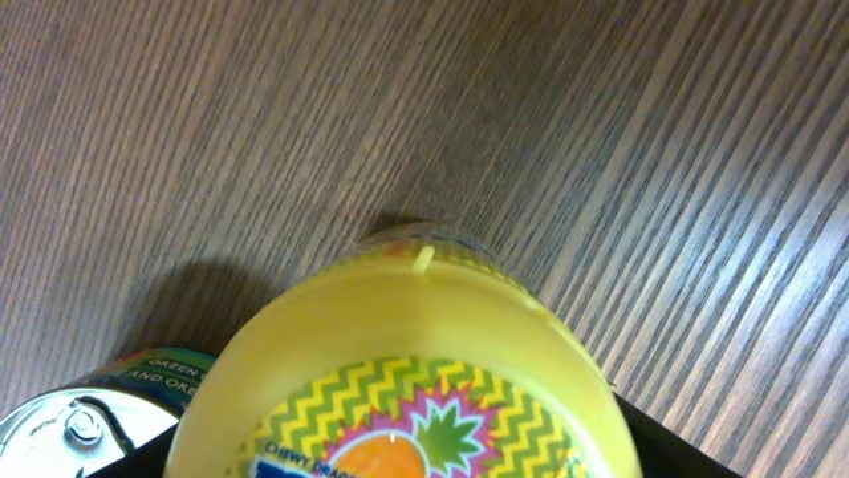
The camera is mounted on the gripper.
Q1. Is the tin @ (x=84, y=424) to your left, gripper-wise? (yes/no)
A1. yes

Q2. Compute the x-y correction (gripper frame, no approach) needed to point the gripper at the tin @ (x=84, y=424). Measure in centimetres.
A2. left 9.0 / down 2.2

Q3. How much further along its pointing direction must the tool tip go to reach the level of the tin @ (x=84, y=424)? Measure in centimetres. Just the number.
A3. 1.1

